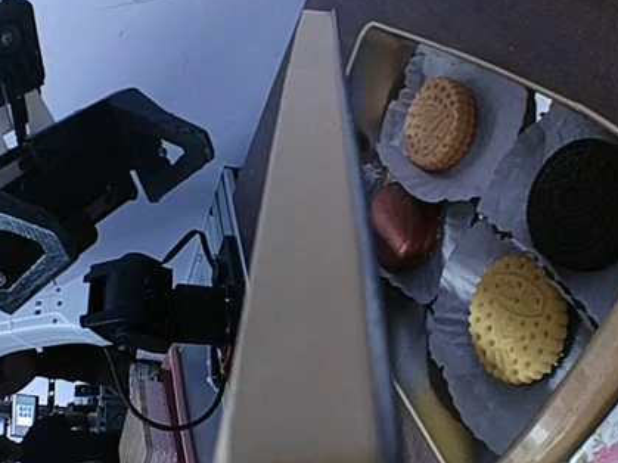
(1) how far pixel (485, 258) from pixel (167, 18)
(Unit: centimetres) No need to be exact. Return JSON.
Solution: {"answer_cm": 45}
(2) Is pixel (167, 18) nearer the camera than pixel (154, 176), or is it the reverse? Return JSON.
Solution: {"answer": "pixel (154, 176)"}
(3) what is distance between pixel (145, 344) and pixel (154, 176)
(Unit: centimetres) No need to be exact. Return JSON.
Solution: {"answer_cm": 25}
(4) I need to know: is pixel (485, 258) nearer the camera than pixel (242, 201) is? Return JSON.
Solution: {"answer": true}
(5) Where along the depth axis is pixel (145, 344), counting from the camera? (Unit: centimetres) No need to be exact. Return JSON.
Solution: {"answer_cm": 46}
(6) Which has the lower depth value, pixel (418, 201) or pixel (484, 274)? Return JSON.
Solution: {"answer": "pixel (484, 274)"}
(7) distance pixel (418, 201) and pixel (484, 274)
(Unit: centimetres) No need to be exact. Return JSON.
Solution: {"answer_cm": 5}
